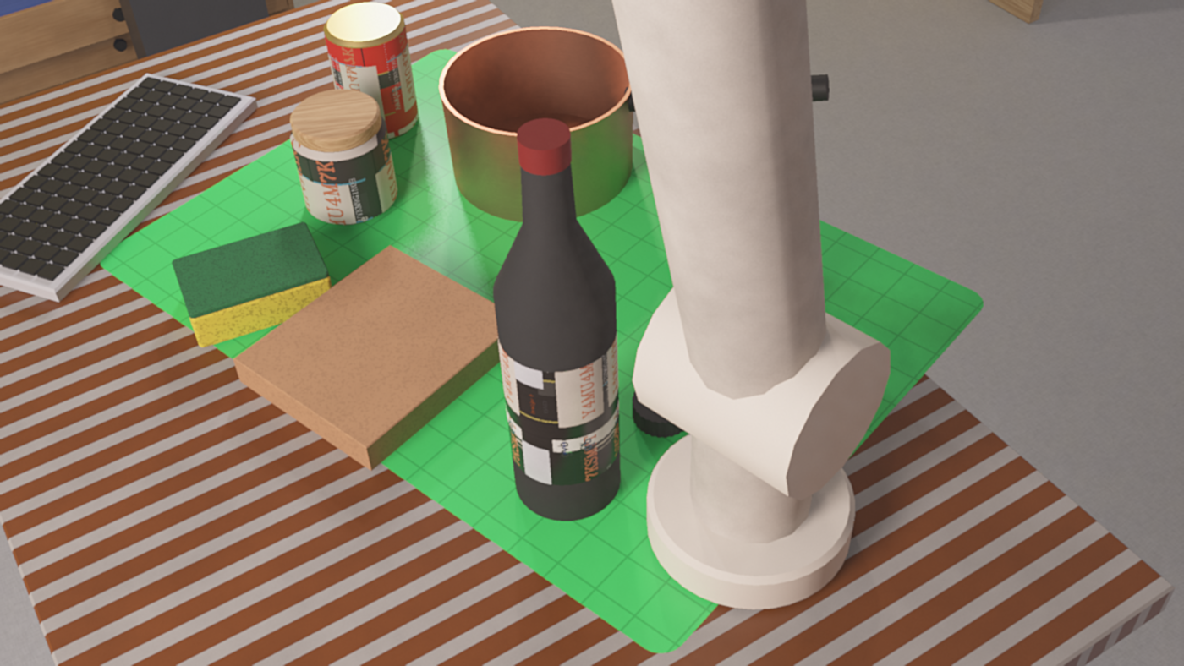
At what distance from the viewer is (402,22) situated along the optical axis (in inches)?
46.07

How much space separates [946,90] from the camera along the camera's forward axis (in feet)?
9.12

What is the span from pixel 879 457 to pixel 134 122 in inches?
30.42

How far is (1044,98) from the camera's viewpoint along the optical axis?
9.017 feet

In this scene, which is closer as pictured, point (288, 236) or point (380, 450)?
point (380, 450)

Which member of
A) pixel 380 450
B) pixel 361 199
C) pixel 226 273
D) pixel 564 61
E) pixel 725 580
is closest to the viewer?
pixel 725 580

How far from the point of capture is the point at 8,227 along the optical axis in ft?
3.68

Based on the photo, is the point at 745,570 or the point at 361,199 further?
the point at 361,199

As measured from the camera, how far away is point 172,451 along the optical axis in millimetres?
952

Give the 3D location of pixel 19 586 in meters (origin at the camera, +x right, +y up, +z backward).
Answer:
(-0.860, -0.382, -1.929)

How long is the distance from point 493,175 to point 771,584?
456 millimetres

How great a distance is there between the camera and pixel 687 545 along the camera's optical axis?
2.736ft

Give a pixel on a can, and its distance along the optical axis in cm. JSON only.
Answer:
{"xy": [375, 61], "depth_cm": 115.8}

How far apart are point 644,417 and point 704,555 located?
5.61 inches

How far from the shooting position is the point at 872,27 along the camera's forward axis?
2972 mm

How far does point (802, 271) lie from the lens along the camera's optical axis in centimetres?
65.5

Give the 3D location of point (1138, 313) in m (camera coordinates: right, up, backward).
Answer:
(0.967, 0.035, -2.272)

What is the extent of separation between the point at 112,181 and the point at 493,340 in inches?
16.84

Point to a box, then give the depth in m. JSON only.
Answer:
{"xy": [375, 355], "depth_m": 0.980}
